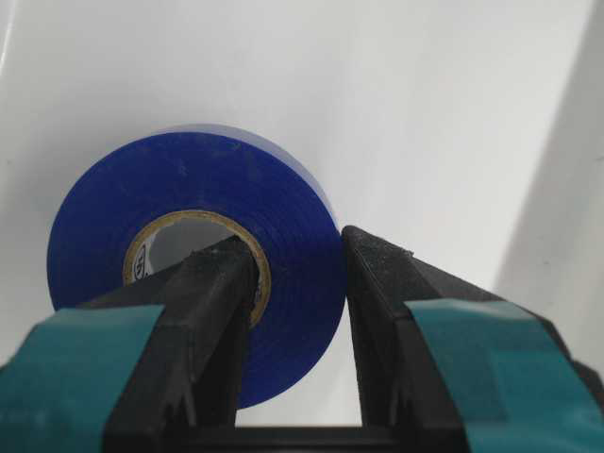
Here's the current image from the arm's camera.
[INFO] pixel <406, 59> depth (from camera) (m): 0.177
[INFO] greater camera distance (pixel <564, 199>, pixel <74, 294>): pixel <564, 199>
[INFO] distance camera to pixel <285, 235> (m): 0.126
[INFO] closer: pixel <58, 255> or pixel <192, 32>: pixel <58, 255>
[INFO] pixel <492, 125> distance from lens (m): 0.180
